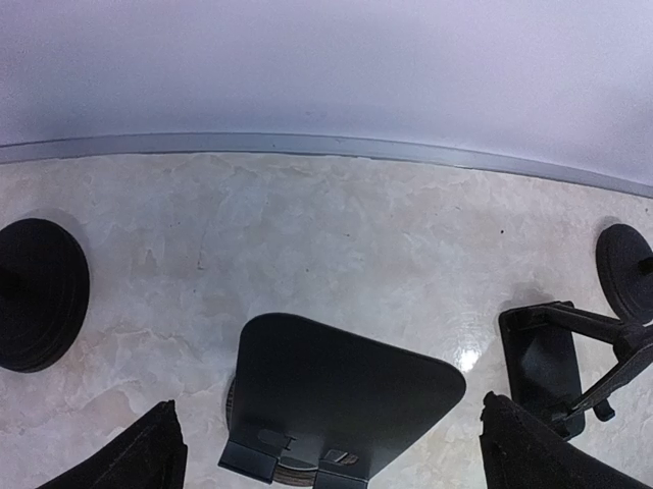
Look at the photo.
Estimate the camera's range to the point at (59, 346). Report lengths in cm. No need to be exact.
18
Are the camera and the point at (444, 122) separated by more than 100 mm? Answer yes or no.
Yes
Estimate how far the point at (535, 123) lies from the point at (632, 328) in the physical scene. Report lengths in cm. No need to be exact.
21
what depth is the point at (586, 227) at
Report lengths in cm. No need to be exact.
30
